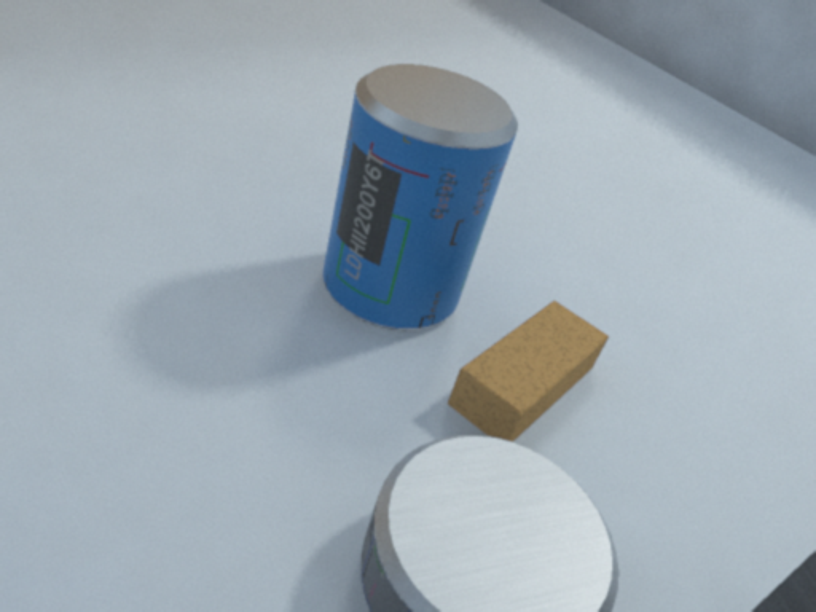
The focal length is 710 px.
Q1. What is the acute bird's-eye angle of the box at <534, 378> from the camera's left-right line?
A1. About 49°.

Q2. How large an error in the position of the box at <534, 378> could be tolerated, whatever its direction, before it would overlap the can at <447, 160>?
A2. About 3.5 centimetres.

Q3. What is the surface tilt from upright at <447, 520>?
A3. About 90°.

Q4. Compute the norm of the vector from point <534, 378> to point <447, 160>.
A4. About 10.3 centimetres.

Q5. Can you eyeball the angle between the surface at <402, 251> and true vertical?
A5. About 0°.

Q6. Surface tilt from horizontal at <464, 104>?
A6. About 0°.

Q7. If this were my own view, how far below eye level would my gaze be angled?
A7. About 39°.

